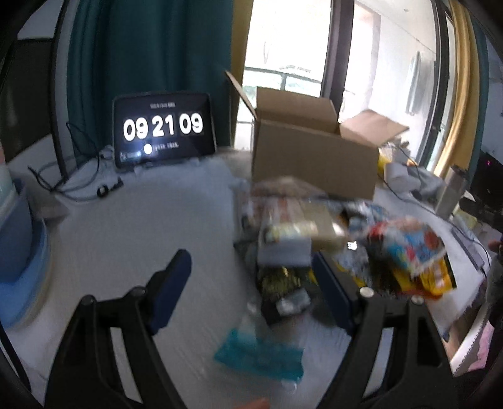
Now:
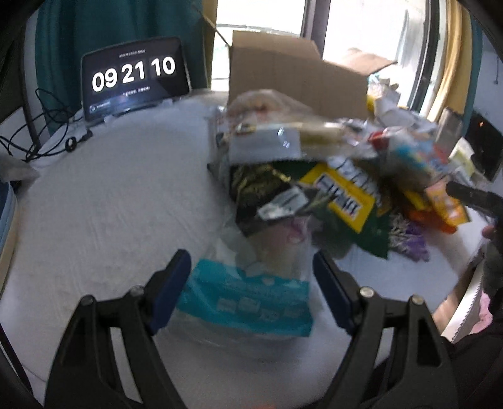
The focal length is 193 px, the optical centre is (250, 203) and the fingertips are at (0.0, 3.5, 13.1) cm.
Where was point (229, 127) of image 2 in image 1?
[253, 209]
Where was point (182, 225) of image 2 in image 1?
[213, 297]
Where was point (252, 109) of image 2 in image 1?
[275, 195]
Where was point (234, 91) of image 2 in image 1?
[259, 170]
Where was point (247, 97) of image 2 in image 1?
[270, 184]
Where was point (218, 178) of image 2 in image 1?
[244, 261]
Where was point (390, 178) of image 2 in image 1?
[382, 261]
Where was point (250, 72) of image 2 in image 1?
[273, 150]
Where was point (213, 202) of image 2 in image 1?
[240, 282]
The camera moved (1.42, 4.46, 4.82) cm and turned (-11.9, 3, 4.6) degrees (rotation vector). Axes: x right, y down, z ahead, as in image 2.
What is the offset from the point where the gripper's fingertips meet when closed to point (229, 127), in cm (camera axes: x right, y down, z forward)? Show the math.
Match in image 1: (253, 209)
Lens distortion: too large to triangulate
Depth ≈ 22.4 cm
Right of the camera ≈ -2.5 cm
Down from the camera ≈ -9.3 cm
Offset = (right, down, depth) − fingertips = (-2.5, -9.3, 22.4) − (0.0, 3.5, 13.1) = (-2.5, -12.8, 9.3) cm
Between the fingers? no
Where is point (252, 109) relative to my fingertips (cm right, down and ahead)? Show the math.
Match in image 1: (275, 195)
Lens distortion: too large to triangulate
Depth ≈ 21.7 cm
Right of the camera ≈ 0.3 cm
Down from the camera ≈ -11.5 cm
Offset = (right, down, depth) − fingertips = (0.3, -11.5, 21.7) − (0.0, 3.5, 13.1) = (0.3, -15.0, 8.6) cm
Between the fingers? no
